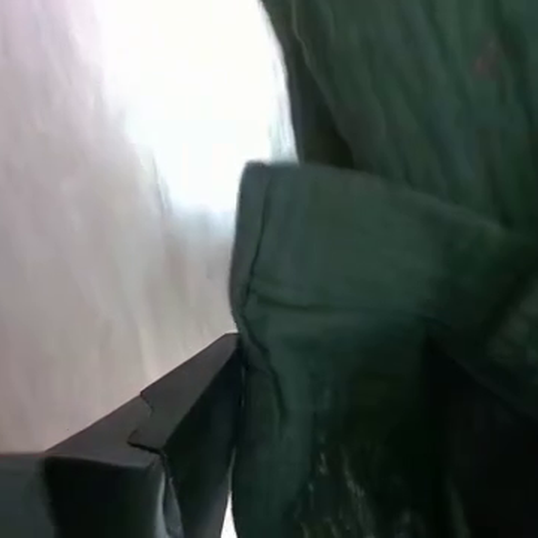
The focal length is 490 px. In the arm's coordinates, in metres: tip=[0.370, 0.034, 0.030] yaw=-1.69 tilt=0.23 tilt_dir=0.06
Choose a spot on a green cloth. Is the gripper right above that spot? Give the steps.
Green cloth: pixel (498, 251)
Where the gripper would land: (332, 358)
Offset right in the picture: about 0.034 m
Offset up in the picture: about 0.025 m
Picture right, in the arm's axes = (cos(yaw), sin(yaw)) = (cos(-1.69), sin(-1.69)) = (-0.119, -0.993)
Picture up, in the arm's axes = (-sin(yaw), cos(yaw)) = (0.993, -0.119)
Move = offset right * picture right + offset up * picture up = 0.034 * (-0.119, -0.993) + 0.025 * (0.993, -0.119) = (0.021, -0.037) m
Target = tip + move = (0.370, 0.034) + (0.021, -0.037) = (0.391, -0.003) m
Distance to move = sqrt(0.021^2 + (-0.037)^2) = 0.043 m
Lined up (within 0.02 m)? 0.043 >= 0.02, so no
